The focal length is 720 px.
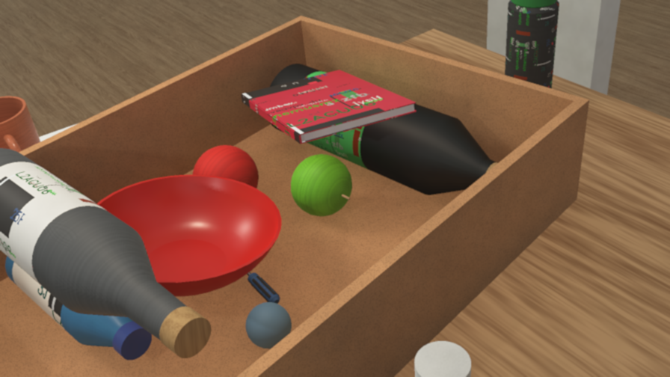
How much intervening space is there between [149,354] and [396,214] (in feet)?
0.950

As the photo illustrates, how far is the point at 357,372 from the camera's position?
0.550 m

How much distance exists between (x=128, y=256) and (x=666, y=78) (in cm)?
234.6

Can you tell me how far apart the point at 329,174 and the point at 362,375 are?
0.794 ft

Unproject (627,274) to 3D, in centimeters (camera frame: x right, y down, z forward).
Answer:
(27.1, 7.9, 66.9)

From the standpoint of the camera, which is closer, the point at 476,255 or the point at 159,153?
the point at 476,255

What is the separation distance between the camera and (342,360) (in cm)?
52.7

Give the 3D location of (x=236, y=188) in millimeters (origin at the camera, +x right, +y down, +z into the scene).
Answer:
(-101, 0, 745)

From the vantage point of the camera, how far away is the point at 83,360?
64.1cm

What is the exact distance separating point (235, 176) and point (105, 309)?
266 millimetres

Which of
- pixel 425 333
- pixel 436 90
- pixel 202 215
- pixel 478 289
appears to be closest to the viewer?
pixel 425 333

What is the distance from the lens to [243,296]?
688 mm

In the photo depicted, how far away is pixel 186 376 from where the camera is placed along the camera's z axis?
2.017 feet

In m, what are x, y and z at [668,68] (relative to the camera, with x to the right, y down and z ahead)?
(1.155, -0.416, 2.502)

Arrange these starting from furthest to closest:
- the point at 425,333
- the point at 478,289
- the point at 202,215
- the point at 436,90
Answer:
the point at 436,90
the point at 202,215
the point at 478,289
the point at 425,333

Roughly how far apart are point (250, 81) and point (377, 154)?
21.7 cm

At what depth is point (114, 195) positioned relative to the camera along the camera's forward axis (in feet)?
2.340

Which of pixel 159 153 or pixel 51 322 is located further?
pixel 159 153

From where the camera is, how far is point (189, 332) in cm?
47.8

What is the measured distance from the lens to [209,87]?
0.852 m

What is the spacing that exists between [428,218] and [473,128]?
124 millimetres

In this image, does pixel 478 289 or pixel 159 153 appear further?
pixel 159 153

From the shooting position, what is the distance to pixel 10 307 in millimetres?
707
